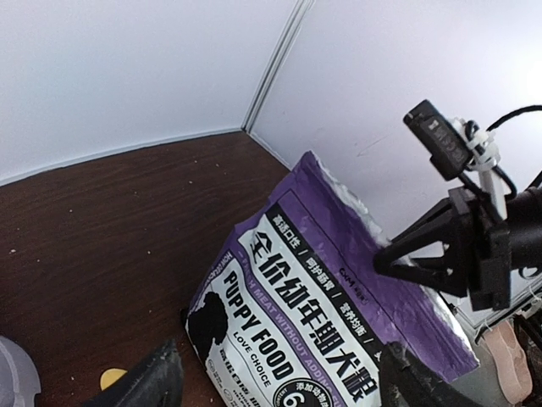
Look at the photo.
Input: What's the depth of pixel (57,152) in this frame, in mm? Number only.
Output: 487
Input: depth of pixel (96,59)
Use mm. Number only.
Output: 432
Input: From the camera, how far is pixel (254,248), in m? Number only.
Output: 0.298
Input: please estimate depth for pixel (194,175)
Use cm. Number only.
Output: 66.5
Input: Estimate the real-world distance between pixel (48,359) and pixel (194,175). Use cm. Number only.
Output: 50.6
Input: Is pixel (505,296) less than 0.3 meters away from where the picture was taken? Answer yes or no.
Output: Yes.
